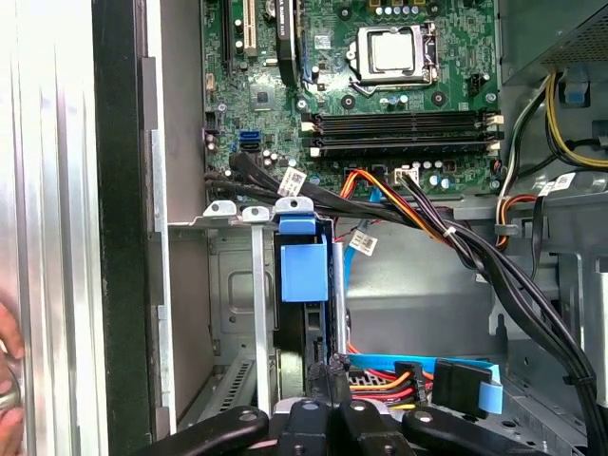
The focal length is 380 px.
Q: Guess how far the spot at pixel column 103, row 37 is from the lens. Answer in a sentence.
A: The camera is separated from the spot at pixel column 103, row 37 by 156 mm.
Q: What's the depth of the spot at pixel column 457, row 130 in this frame? Answer in a sentence.
A: The estimated depth of the spot at pixel column 457, row 130 from the camera is 306 mm.
Q: At what distance from the camera does the spot at pixel column 408, row 106 appear? Answer in a sentence.
A: In camera coordinates, the spot at pixel column 408, row 106 has a depth of 312 mm.
Q: For this photo, is the spot at pixel column 133, row 145 or the spot at pixel column 244, row 322 closer to the camera? Answer in a sentence.
A: Out of the spot at pixel column 133, row 145 and the spot at pixel column 244, row 322, closest to the camera is the spot at pixel column 133, row 145.
Q: Of the spot at pixel column 501, row 37 and the spot at pixel column 291, row 339, which sits deeper in the scene? Answer in a sentence.
A: Of the spot at pixel column 501, row 37 and the spot at pixel column 291, row 339, the one sitting further away is the spot at pixel column 501, row 37.
Q: Estimate the distance that separates the spot at pixel column 408, row 106 and the spot at pixel column 244, row 322. Answer in a sentence.
A: Taking depth into account, the spot at pixel column 408, row 106 and the spot at pixel column 244, row 322 are 230 mm apart.
